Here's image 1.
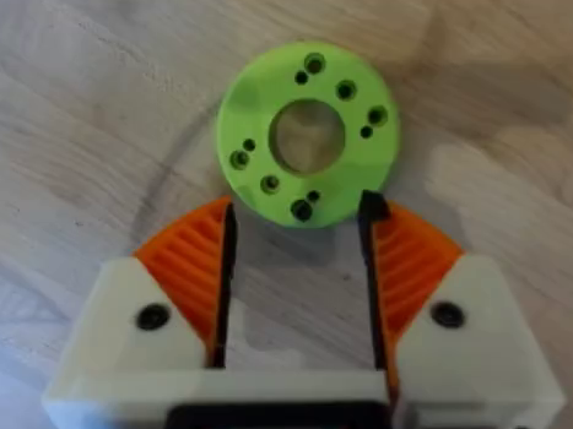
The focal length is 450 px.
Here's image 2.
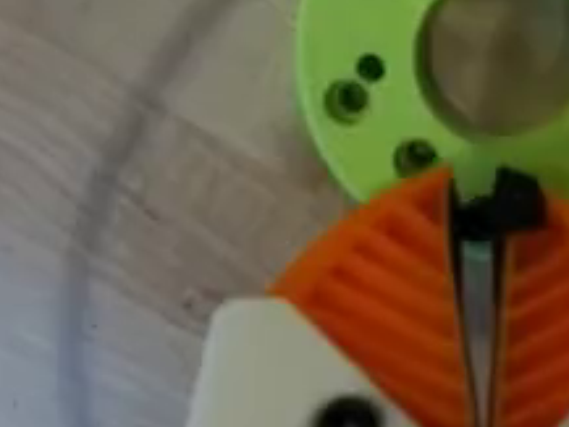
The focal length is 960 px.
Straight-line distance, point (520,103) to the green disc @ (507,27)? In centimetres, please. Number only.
1.7
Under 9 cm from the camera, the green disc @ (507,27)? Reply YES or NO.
NO
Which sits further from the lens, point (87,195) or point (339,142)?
point (87,195)
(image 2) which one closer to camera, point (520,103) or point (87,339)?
point (520,103)
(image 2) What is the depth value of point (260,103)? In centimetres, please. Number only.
22.4
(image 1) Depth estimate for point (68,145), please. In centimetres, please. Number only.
23.7
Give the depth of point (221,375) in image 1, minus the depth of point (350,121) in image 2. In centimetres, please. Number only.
-8.7
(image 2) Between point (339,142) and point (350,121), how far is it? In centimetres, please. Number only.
0.5
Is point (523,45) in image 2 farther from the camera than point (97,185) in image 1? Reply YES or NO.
NO
